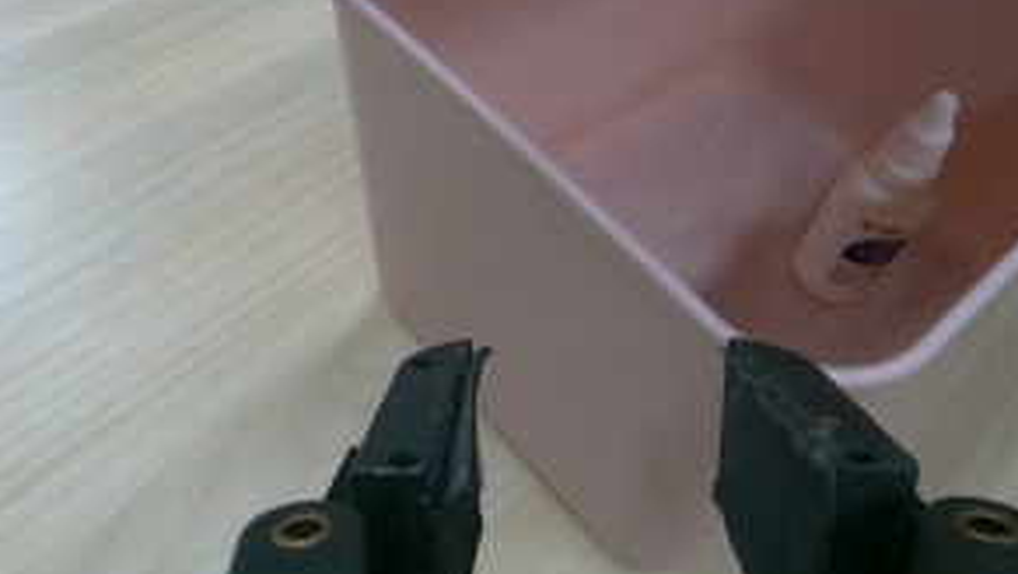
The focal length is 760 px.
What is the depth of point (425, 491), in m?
0.072
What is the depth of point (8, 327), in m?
0.247
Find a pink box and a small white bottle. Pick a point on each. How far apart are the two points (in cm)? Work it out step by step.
Pink box: pixel (627, 82), depth ~ 32.2 cm
Small white bottle: pixel (879, 201), depth ~ 24.6 cm
Offset across the image ~ 9.8 cm
Depth offset = 32.2 - 24.6 = 7.6 cm
Distance = sqrt(offset across the image**2 + depth offset**2) = sqrt(9.8**2 + 7.6**2) = 12.4 cm
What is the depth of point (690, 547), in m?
0.230
